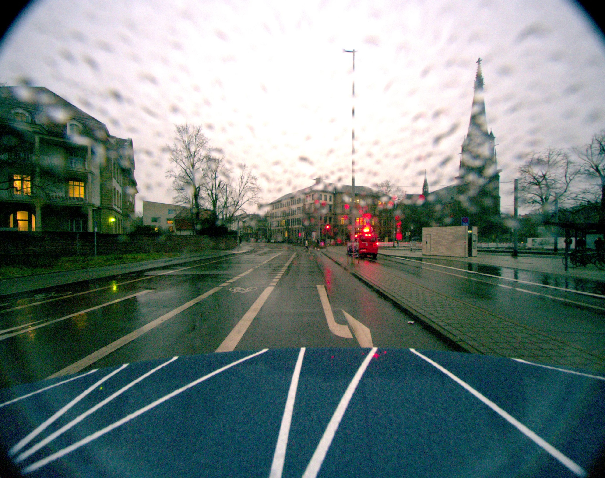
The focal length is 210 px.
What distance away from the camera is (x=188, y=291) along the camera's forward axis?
735 centimetres

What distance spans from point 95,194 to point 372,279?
40276 mm

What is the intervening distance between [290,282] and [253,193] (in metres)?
30.5

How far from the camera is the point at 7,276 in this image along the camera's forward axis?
9355 mm

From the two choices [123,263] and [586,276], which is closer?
[586,276]

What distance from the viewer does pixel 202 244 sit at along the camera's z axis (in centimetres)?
3104

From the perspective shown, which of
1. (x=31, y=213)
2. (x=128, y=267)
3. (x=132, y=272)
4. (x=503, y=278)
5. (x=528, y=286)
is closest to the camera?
(x=528, y=286)

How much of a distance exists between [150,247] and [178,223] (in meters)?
41.0

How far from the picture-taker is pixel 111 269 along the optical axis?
39.4 ft

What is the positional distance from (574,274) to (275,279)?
14856mm

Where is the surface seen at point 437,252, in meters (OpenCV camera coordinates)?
(12.71, 1.02, 20.24)

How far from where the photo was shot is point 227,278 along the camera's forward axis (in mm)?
9742

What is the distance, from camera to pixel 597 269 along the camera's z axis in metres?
11.1

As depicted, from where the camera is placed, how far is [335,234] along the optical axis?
75210 mm

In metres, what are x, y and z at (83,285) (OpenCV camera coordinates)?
(-8.85, 1.79, 8.55)

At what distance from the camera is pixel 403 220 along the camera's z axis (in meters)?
66.1

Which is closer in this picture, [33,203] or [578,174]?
[33,203]

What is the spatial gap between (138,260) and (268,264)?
1053cm

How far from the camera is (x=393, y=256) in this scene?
2071 centimetres

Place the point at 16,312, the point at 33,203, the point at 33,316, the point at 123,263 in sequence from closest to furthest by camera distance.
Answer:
the point at 33,316 < the point at 16,312 < the point at 123,263 < the point at 33,203

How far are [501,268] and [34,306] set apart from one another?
19991 mm

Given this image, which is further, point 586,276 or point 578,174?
point 578,174

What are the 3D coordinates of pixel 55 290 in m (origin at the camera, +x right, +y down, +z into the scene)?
(-8.93, 1.75, 7.65)
